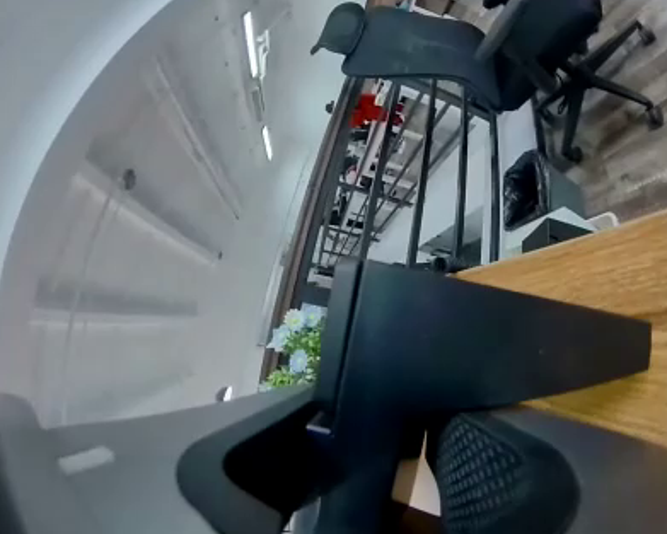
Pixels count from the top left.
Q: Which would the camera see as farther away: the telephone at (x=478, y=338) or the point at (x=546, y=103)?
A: The point at (x=546, y=103)
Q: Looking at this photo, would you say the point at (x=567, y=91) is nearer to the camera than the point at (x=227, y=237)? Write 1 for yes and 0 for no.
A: 1
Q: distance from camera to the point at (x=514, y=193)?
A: About 83.1cm
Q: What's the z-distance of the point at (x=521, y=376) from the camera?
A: About 7.6cm
